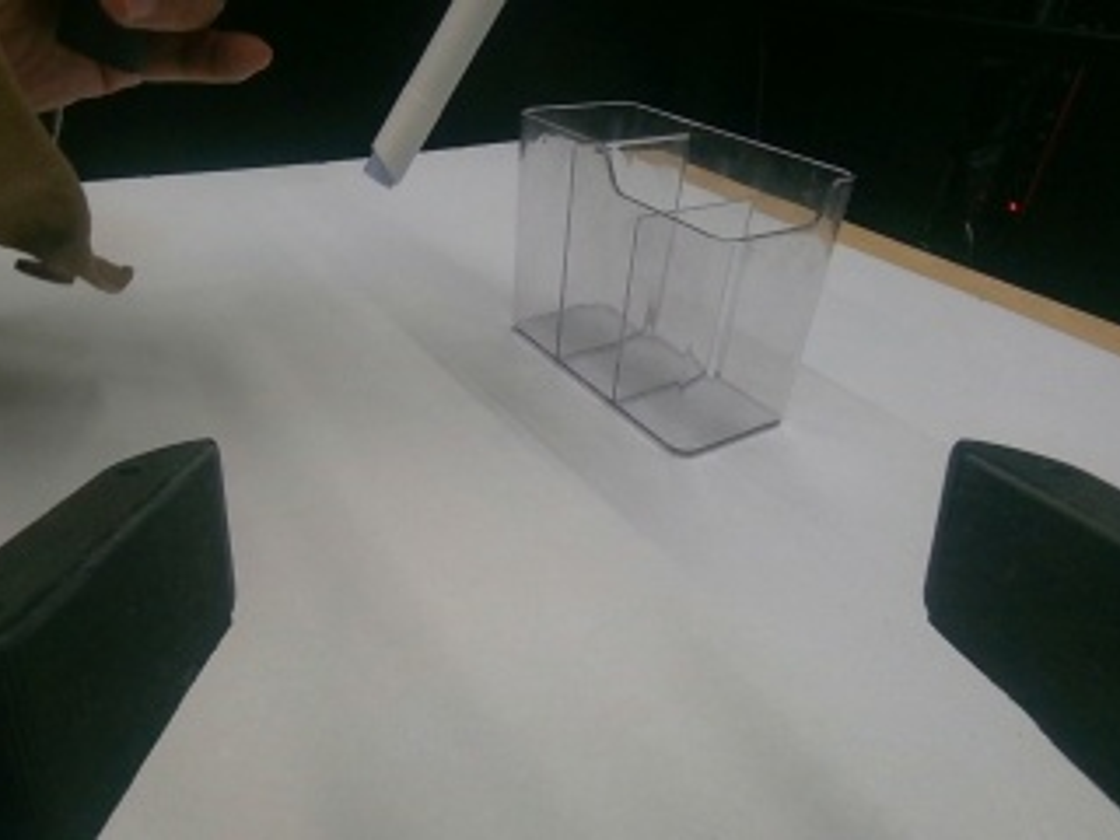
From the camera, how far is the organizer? About 256 mm
